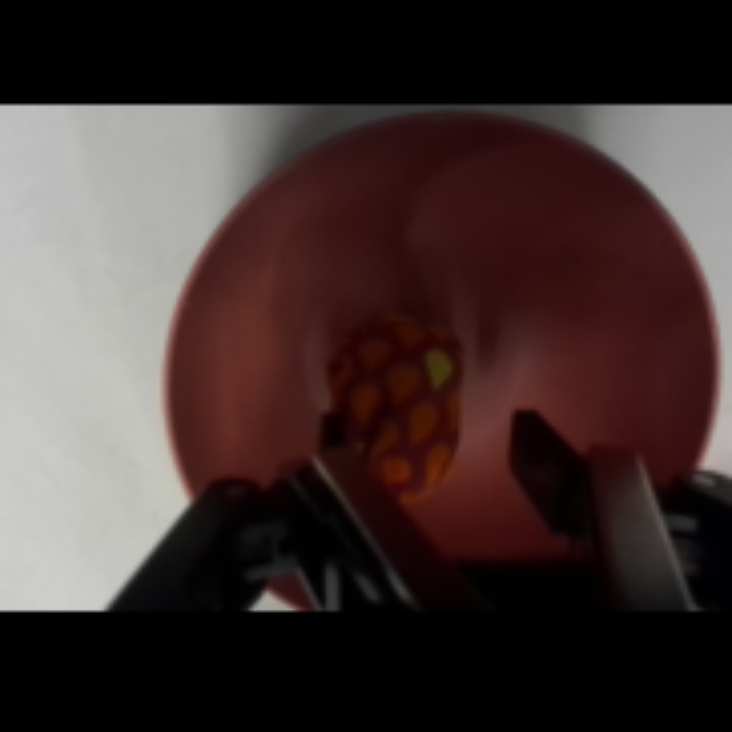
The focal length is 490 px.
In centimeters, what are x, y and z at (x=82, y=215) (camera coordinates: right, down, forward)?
(-11.7, -6.3, 19.4)

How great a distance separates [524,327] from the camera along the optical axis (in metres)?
0.21

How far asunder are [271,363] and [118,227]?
0.09 metres

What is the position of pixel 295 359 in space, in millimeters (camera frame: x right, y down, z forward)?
(-30, -3, 207)

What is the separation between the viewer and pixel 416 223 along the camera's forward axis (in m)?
0.19

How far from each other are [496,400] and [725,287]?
4.12 inches

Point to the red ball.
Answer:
[396, 408]

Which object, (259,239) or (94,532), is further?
(94,532)

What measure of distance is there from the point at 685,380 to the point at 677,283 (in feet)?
0.11

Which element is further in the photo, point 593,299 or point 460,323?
point 460,323

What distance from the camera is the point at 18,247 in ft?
0.64

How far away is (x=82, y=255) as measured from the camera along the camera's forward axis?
19.7cm

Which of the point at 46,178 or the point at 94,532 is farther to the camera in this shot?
the point at 94,532

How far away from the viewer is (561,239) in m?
0.18

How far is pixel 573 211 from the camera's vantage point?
16.7 centimetres

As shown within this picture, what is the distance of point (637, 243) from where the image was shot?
0.16 m

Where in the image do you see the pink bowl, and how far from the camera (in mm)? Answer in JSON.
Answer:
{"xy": [549, 271], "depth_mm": 195}

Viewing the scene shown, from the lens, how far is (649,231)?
15.4 centimetres

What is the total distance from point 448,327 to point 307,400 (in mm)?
68
